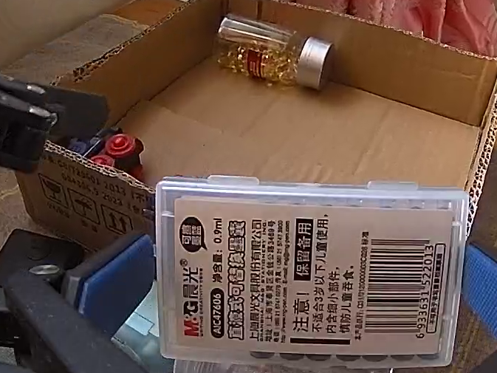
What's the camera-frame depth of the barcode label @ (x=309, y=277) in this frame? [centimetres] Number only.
12.4
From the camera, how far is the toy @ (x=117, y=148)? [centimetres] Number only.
31.9
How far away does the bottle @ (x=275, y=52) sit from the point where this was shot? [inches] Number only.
17.0
